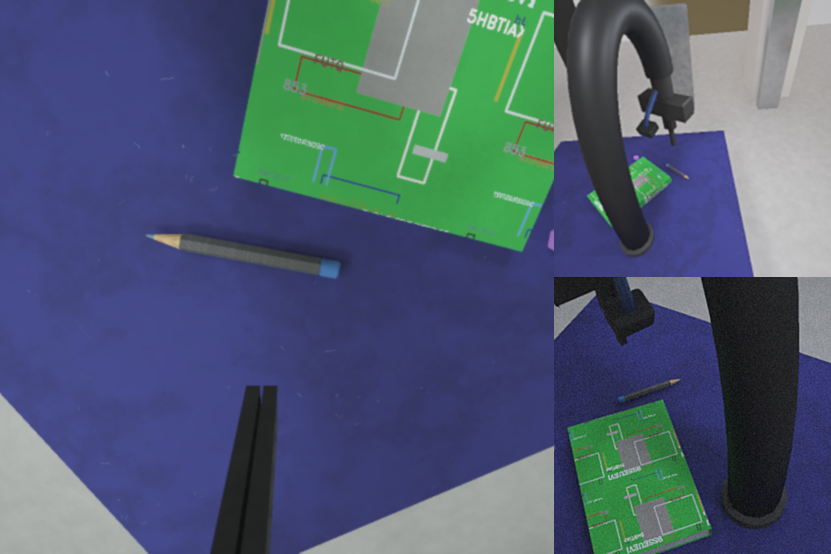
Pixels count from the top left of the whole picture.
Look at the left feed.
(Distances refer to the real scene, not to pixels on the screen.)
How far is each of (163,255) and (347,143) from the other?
0.12 meters

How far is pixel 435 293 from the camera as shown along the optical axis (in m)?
0.23

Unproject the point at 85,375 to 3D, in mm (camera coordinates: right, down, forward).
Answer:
(-123, 64, 254)

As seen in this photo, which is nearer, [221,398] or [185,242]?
[185,242]

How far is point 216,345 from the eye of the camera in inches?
9.57

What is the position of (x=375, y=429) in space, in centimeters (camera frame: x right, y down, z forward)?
(6.8, 10.3, 25.7)

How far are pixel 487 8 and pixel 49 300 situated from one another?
275 mm

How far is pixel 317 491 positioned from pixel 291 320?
0.14m

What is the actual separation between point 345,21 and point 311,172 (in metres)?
0.07

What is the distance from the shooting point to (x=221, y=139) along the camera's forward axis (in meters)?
0.21

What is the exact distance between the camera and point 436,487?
269mm

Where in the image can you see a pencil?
[251,254]

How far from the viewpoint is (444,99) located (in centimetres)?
17.2

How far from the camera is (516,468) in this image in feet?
3.54

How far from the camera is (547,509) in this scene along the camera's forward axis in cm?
111.9

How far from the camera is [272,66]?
172 mm
